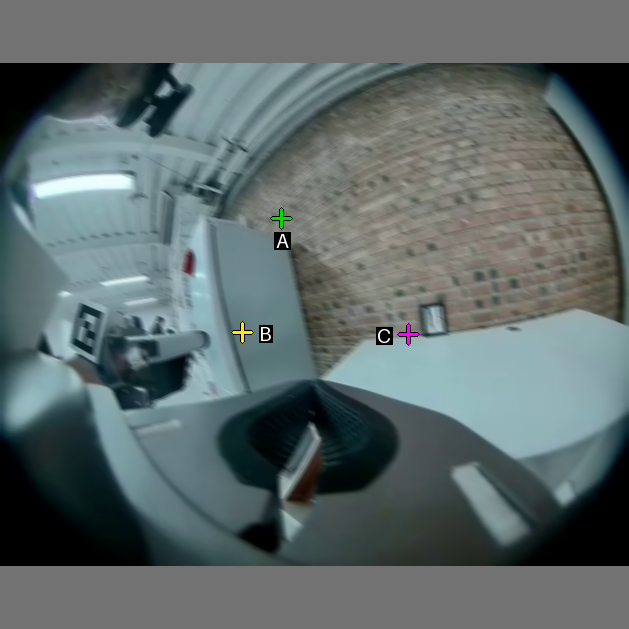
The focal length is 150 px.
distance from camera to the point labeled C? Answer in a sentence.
In this image, the depth of the point labeled C is roughly 26.2 inches.
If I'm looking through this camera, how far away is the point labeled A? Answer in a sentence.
The point labeled A is at a depth of 40.7 inches.
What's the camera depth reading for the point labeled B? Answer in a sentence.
From where the picture was taken, the point labeled B is about 25.1 inches away.
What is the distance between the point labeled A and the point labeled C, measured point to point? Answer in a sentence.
The distance separating the point labeled A and the point labeled C is roughly 46.0 inches.
